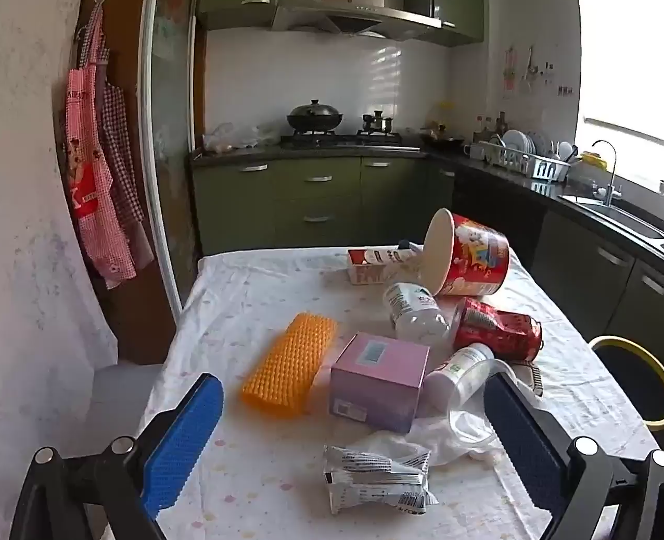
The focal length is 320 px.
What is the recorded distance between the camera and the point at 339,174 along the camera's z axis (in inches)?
63.79

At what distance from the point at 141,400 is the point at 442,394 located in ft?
4.05

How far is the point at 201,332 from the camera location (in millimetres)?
399

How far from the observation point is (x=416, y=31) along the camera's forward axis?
1530mm

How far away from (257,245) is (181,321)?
1295 mm

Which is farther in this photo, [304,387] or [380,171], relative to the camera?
[380,171]

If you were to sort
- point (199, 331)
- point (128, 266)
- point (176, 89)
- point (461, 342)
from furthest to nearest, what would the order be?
point (176, 89)
point (128, 266)
point (199, 331)
point (461, 342)

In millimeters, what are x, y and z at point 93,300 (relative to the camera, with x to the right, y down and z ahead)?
(-856, 92, 910)

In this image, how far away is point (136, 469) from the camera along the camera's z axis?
58 millimetres

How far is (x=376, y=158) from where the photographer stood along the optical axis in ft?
5.31

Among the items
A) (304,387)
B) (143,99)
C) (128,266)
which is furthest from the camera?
(128,266)

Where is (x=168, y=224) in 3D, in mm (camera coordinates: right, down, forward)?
(-630, -181, 1110)

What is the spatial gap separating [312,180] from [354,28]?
102.3 centimetres

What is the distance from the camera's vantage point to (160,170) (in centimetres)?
101.1

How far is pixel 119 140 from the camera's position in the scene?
2.706 ft

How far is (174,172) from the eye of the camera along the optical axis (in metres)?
1.21

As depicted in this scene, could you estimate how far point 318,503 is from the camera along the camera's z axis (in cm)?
20.7

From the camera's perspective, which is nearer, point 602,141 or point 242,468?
point 242,468

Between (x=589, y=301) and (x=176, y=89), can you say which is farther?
(x=176, y=89)

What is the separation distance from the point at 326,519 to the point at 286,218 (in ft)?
5.10

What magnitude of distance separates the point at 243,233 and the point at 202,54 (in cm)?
120.6

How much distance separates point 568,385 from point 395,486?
0.896 feet

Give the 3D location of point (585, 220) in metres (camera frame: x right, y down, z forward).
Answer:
(0.786, -0.172, 0.761)
